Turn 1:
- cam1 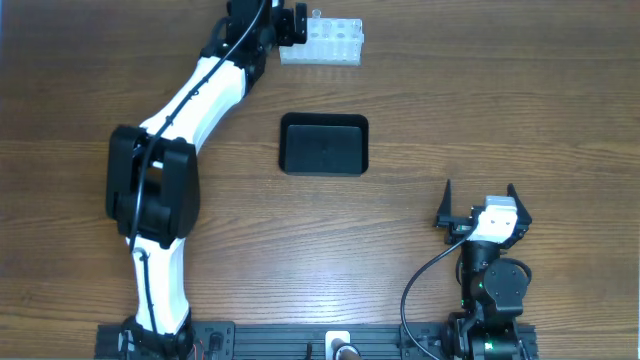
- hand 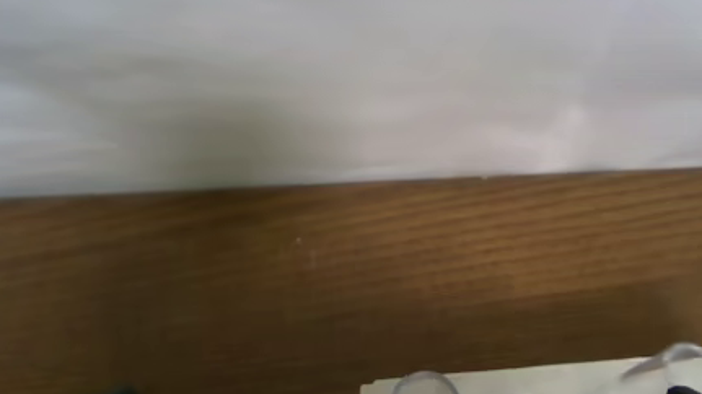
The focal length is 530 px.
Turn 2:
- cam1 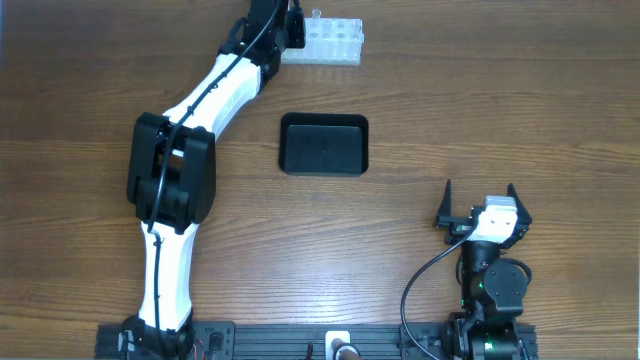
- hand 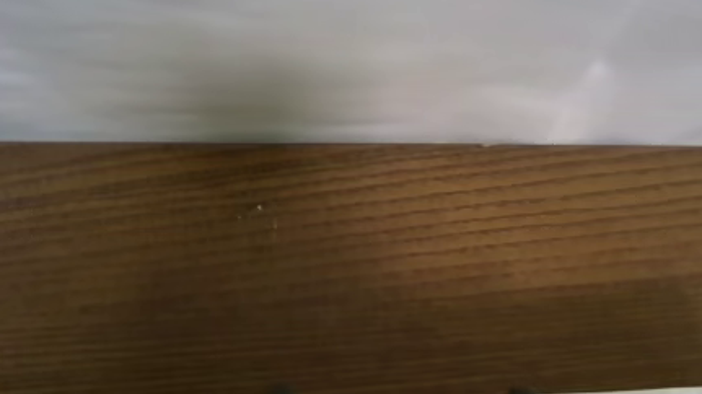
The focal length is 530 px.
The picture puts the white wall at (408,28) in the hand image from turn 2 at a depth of 0.211 m.
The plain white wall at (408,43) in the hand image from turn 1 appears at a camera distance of 0.236 m.
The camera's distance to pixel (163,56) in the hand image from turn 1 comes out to 0.234 m.
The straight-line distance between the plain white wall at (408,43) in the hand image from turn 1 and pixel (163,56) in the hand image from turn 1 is 0.105 m.
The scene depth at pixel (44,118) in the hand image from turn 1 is 0.259 m.
